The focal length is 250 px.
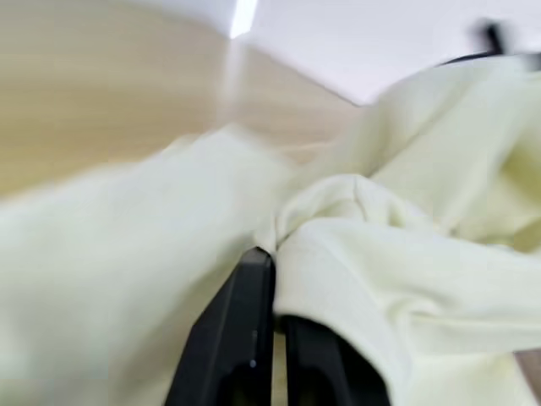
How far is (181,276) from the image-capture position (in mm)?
128

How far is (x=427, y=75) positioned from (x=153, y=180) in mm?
161

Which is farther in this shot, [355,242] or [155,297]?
[155,297]

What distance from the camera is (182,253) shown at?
0.137 metres

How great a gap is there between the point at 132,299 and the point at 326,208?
0.309ft

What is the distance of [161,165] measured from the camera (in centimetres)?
17.7

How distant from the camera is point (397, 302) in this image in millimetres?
86

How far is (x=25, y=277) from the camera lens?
4.00 inches

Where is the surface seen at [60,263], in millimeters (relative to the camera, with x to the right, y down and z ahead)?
(-93, 19, 111)

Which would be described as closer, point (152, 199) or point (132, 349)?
point (132, 349)

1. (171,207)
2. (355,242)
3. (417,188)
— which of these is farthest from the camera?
(171,207)

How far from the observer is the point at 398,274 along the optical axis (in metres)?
0.080

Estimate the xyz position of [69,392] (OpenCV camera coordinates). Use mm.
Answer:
(-72, 61, 89)

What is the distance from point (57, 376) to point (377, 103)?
0.567 feet

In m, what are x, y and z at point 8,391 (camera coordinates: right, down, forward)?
(-0.088, 0.057, 0.081)

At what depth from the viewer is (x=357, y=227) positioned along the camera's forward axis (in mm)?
80

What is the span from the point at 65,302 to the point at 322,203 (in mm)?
111

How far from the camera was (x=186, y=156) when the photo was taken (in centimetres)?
19.1

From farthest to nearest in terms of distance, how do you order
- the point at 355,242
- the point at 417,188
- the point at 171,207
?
the point at 171,207, the point at 417,188, the point at 355,242

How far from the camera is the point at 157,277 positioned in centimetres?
12.4

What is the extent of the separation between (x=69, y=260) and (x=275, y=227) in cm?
9.5

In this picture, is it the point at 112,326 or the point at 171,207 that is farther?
the point at 171,207

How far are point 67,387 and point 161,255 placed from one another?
6.1 cm
